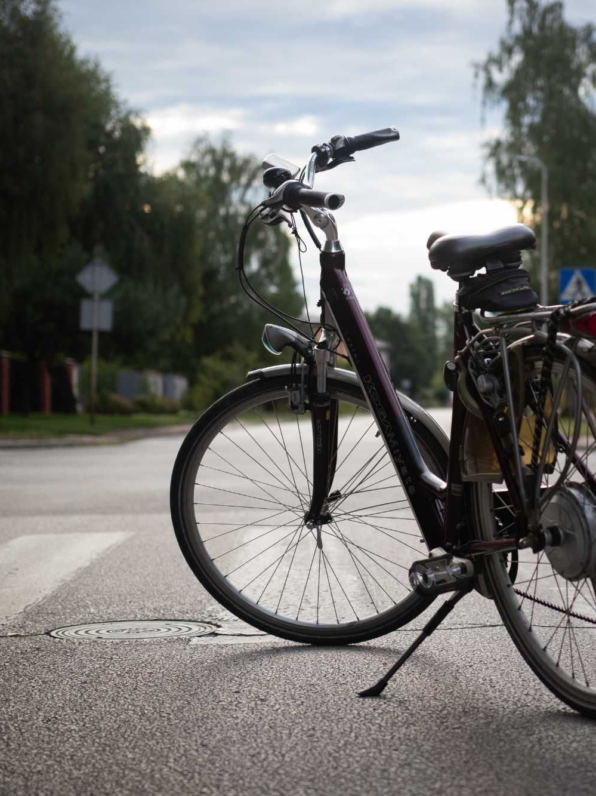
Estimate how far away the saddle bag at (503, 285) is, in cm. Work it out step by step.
Edge pixels: (458, 301), (533, 288)
True size ≈ 21.8 cm
Size in pixels = √((533 − 458)² + (301 − 288)²) = 76 px
Focal length ≈ 1210 px
Depth = focal length × true size ÷ size in pixels = 1210 × 21.8 ÷ 76 = 347.1 cm
